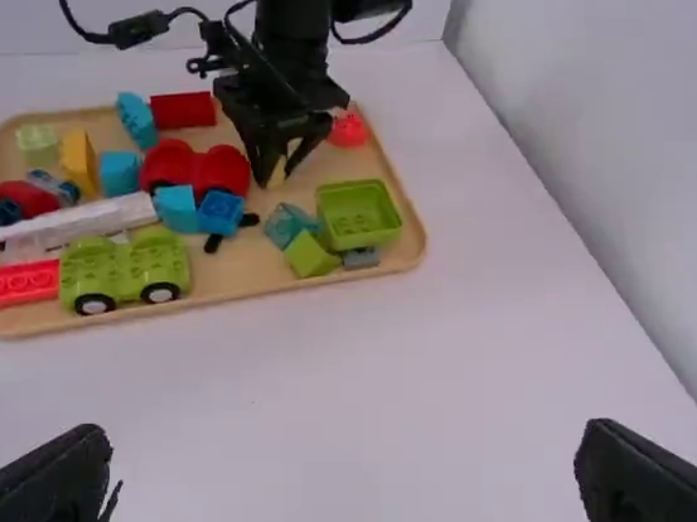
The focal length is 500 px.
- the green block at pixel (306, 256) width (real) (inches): 1.5
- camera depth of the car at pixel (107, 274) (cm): 37.9
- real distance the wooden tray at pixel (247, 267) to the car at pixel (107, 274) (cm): 11.0
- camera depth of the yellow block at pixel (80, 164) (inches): 17.1
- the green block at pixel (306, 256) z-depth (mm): 412
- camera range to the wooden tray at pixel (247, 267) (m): 0.426
